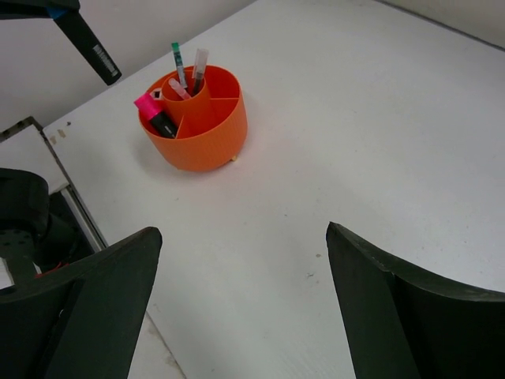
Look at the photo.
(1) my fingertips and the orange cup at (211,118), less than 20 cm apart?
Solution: No.
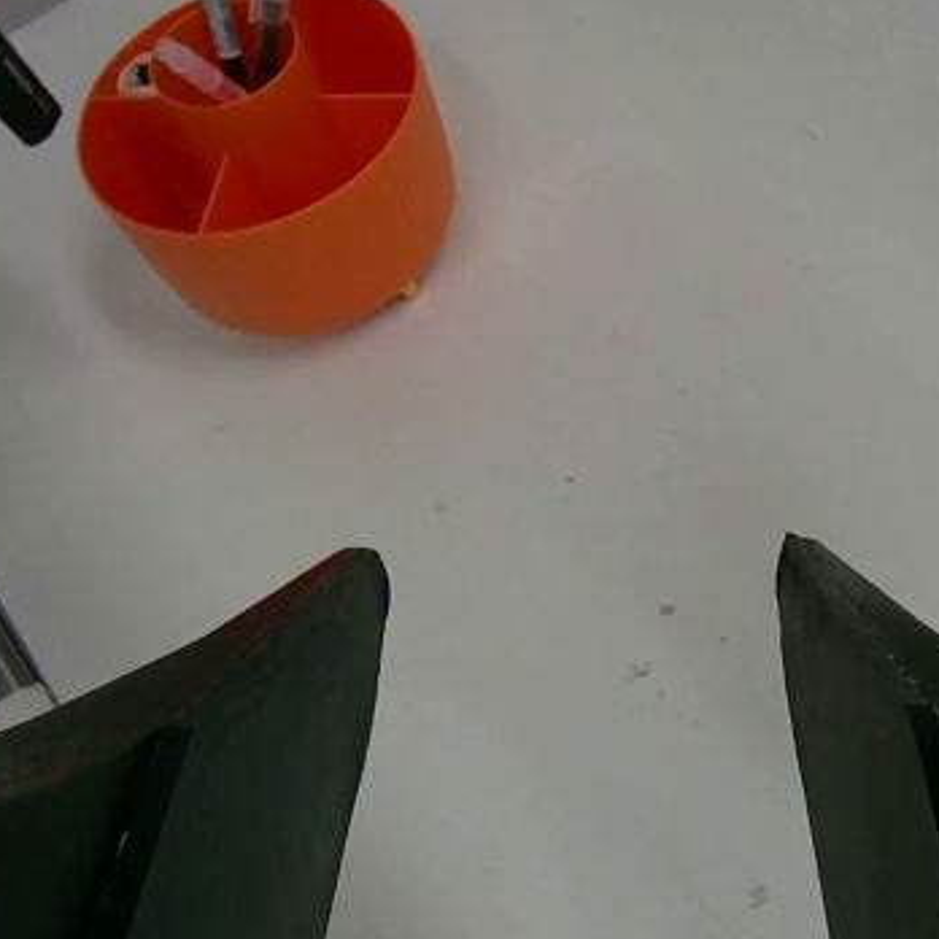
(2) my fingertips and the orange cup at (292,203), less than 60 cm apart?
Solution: Yes.
